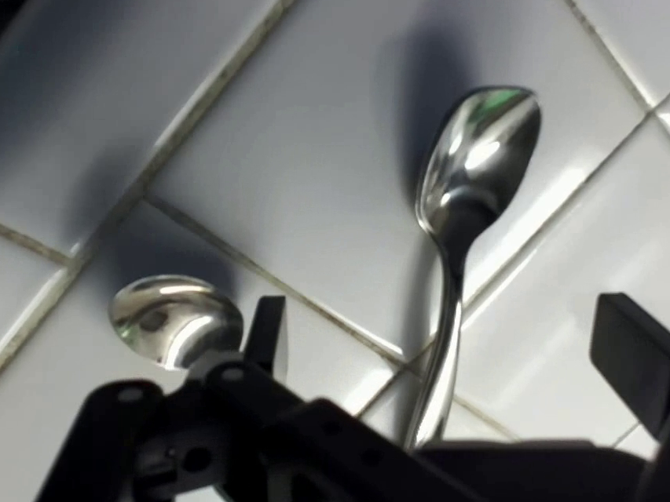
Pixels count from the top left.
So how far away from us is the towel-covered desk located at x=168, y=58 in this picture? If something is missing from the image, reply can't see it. can't see it
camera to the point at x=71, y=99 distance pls ~13.2 cm
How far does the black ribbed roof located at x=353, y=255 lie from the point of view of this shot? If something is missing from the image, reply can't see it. can't see it
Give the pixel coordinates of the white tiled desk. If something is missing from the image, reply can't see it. x=300, y=161
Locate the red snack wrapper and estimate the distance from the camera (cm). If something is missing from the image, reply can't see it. can't see it
